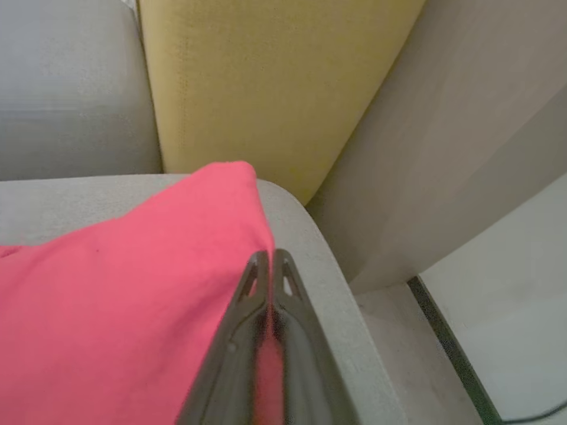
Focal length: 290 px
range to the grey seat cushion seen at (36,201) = 26.0 centimetres
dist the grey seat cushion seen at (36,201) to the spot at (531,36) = 50.9 centimetres
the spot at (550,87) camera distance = 29.1 centimetres
